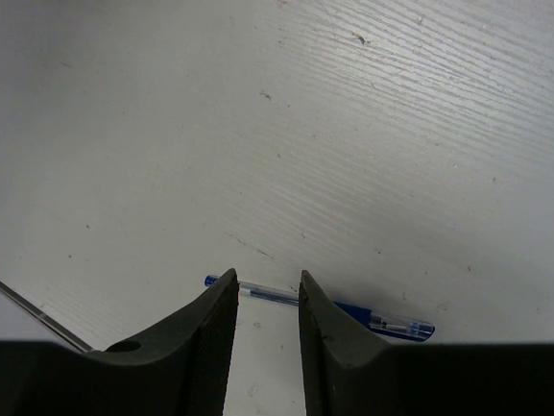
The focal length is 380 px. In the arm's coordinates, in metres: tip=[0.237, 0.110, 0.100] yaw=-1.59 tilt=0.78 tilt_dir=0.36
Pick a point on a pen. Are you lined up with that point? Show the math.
Pen: pixel (384, 324)
Where the gripper would land if lowered straight down: (322, 239)
Error right in the picture ≈ 0.040 m
Error up in the picture ≈ -0.048 m
Picture right, in the arm's axes = (cos(yaw), sin(yaw)) = (cos(-1.59), sin(-1.59)) = (-0.019, -1.000)
Picture up, in the arm's axes = (-sin(yaw), cos(yaw)) = (1.000, -0.019)
Move = error right × picture right + error up × picture up = 0.040 × (-0.019, -1.000) + (-0.048) × (1.000, -0.019) = (-0.049, -0.039) m
New position = tip + move = (0.237, 0.110) + (-0.049, -0.039) = (0.188, 0.071) m
Distance to move = √((-0.049)² + (-0.039)²) = 0.063 m
Lined up (within 0.02 m)? 0.063 ≥ 0.02, so no
